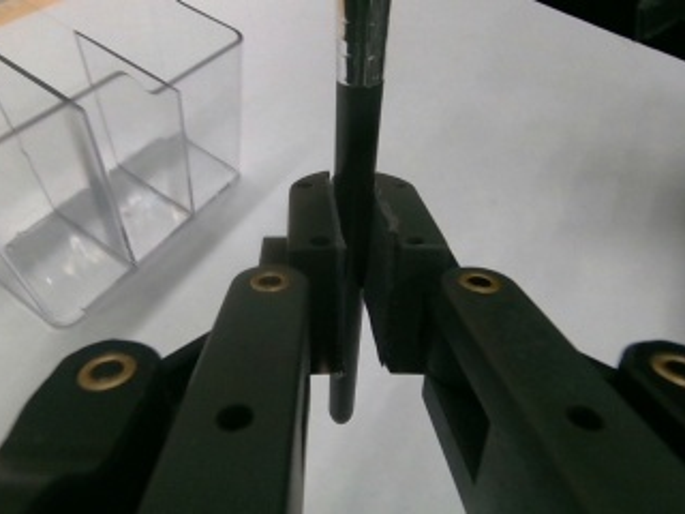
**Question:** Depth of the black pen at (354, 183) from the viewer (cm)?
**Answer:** 9.7 cm.

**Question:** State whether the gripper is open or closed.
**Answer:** The gripper is closed around an object.

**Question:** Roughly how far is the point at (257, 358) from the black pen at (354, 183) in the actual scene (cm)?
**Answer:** 4.7 cm.

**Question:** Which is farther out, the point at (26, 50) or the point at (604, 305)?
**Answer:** The point at (604, 305).

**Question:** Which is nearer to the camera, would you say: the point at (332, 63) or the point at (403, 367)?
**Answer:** The point at (403, 367).

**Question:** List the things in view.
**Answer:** A black gripper, a dark pen-like stick with a silvery section, and a clear plastic container with compartments on a white surface.

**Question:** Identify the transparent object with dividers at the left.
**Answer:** It is a clear plastic organizer with compartments.

